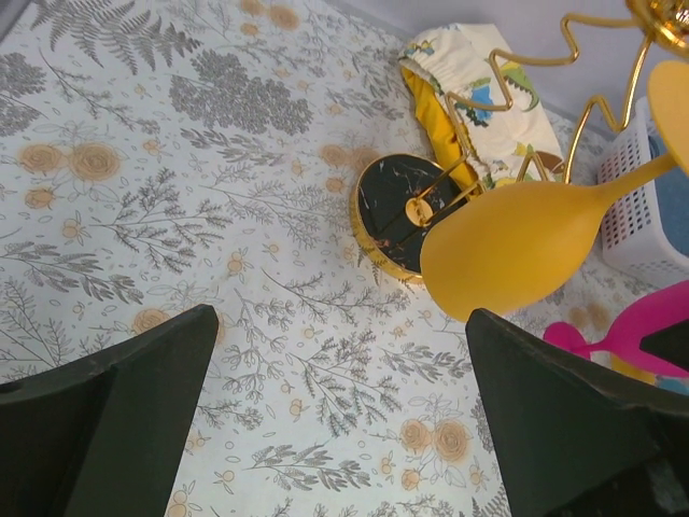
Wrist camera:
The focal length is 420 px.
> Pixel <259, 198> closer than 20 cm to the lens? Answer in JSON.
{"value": false}
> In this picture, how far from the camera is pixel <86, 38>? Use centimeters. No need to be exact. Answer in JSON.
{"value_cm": 41}
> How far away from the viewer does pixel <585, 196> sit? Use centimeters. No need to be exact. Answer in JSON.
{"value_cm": 22}
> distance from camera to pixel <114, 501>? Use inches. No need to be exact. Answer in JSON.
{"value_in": 3}
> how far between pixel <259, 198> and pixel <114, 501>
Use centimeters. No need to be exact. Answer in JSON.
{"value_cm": 36}
